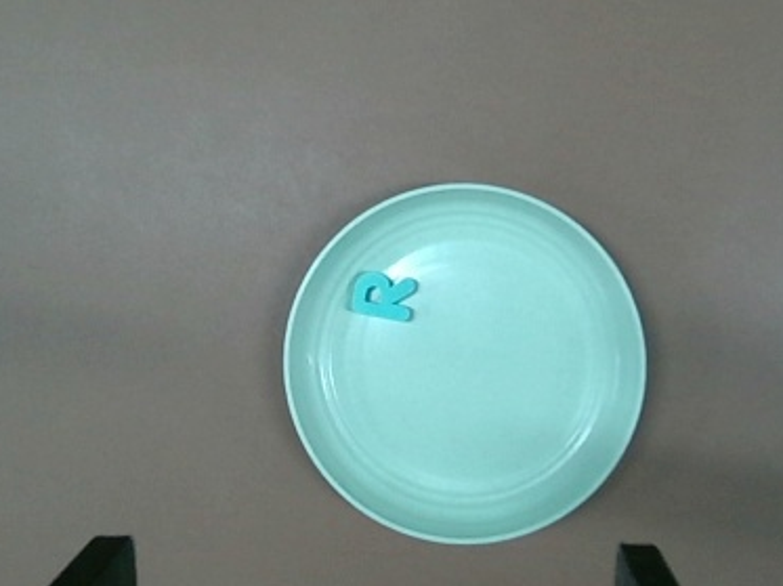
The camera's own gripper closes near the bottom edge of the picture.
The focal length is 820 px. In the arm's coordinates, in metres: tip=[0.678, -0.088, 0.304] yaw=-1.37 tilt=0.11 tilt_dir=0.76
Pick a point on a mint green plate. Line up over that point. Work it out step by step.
Mint green plate: at (467, 351)
Where the gripper would land: (444, 387)
Gap right in the picture ~ 0.012 m
Gap up in the picture ~ 0.021 m
Picture right, in the arm's axes = (cos(yaw), sin(yaw)) = (cos(-1.37), sin(-1.37)) = (0.199, -0.980)
Picture up, in the arm's axes = (-sin(yaw), cos(yaw)) = (0.980, 0.199)
Move = gap right * picture right + gap up * picture up = 0.012 * (0.199, -0.980) + 0.021 * (0.980, 0.199) = (0.023, -0.008) m
Goal = tip + move = (0.678, -0.088) + (0.023, -0.008) = (0.701, -0.096) m
Length of the move = sqrt(0.023**2 + (-0.008)**2) = 0.024 m
Already lined up (within 0.02 m)? 0.024 >= 0.02, so no
